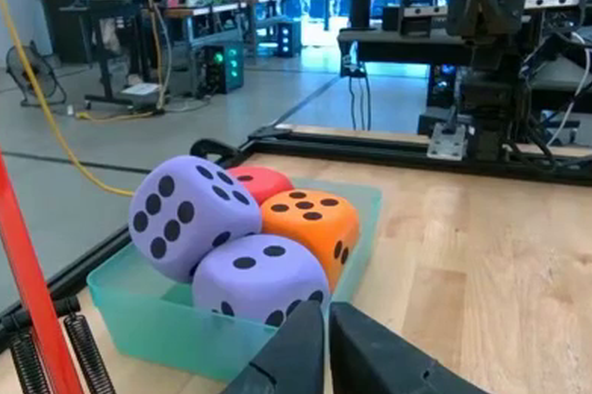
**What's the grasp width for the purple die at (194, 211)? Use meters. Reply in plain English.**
Best guess: 0.10 meters.

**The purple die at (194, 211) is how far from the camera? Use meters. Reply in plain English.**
0.38 meters from the camera.

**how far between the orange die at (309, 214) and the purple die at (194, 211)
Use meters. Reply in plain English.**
Around 0.11 meters.

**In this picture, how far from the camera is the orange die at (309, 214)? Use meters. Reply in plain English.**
Estimated at 0.43 meters.

